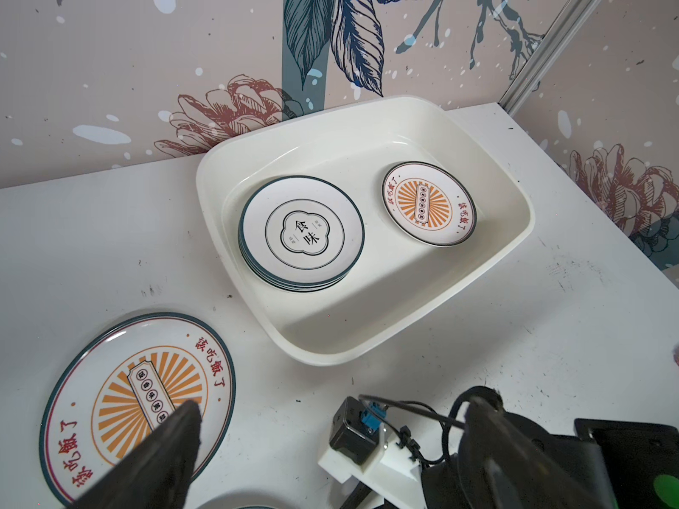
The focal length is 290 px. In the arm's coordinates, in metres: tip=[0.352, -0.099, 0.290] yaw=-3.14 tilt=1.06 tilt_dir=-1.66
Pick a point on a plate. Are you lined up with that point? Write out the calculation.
Plate: at (159, 361)
Spot straight below the gripper: (287, 440)
Error right in the image ≈ -0.152 m
Error up in the image ≈ 0.073 m
Image right, in the arm's axes = (cos(yaw), sin(yaw)) = (cos(-3.14), sin(-3.14)) = (-1.000, -0.002)
Image up, in the arm's axes = (-sin(yaw), cos(yaw)) = (0.002, -1.000)
Move = error right × image right + error up × image up = -0.152 × (-1.000, -0.002) + 0.073 × (0.002, -1.000) = (0.152, -0.073) m
New position = tip + move = (0.352, -0.099) + (0.152, -0.073) = (0.504, -0.172) m
Length of the move = √(0.152² + (-0.073)²) = 0.169 m
Lined up (within 0.02 m)? 0.169 ≥ 0.02, so no
